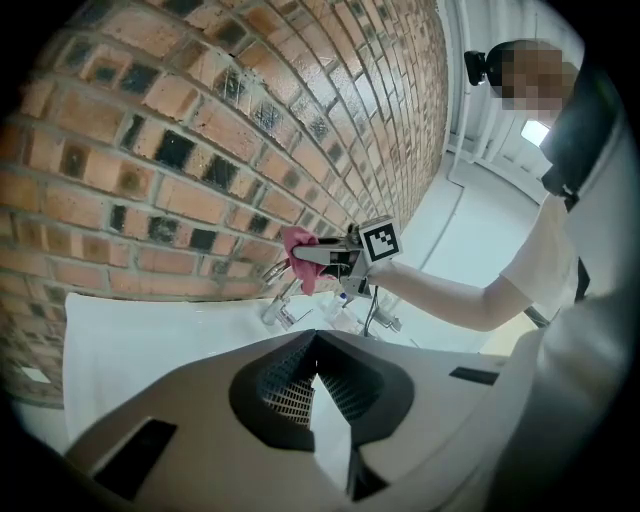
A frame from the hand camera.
**Question:** Tell me the distance from the viewpoint to the cloth at <304, 275>.
[A] 41.4 cm
[B] 14.1 cm
[C] 28.9 cm
[D] 20.2 cm
**Answer:** C

**Question:** Which sits closer to the camera, point <301, 147> or point <324, 224>, in this frame?
[A] point <301, 147>
[B] point <324, 224>
**Answer:** A

**Question:** quick check: point <404, 248> or point <408, 214> closer to cam?
[A] point <408, 214>
[B] point <404, 248>
**Answer:** A

